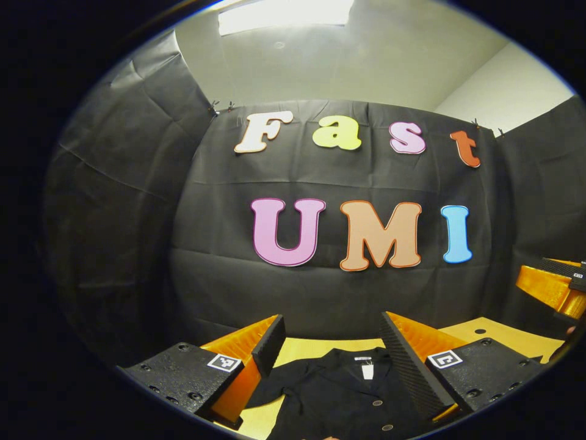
**Question:** Farther one, pixel (202, 275) or the yellow wooden table near (312, 348)?
**Answer:** pixel (202, 275)

**Question:** Quick one: depth of pixel (362, 339)? Report lengths in m. No need to be exact.
**Answer:** 0.60

**Question:** For my depth test, please say which of pixel (176, 277) and pixel (476, 204) is the farther object.
**Answer:** pixel (176, 277)

**Question:** Camera-to-pixel (295, 175) range? Report lengths in m. No need to be exact.
**Answer:** 0.79

**Question:** Checking: how far is pixel (223, 251) from my camera right now? Report lengths in m. No need to be exact.
**Answer:** 0.77

**Question:** Could you work out the distance between the yellow wooden table near (312, 348) and pixel (202, 275)? Report lengths in m. No need to be exact.
**Answer:** 0.56

**Question:** How far off is pixel (430, 173) from whoever took this picture? Report lengths in m. No need to be exact.
**Answer:** 0.67

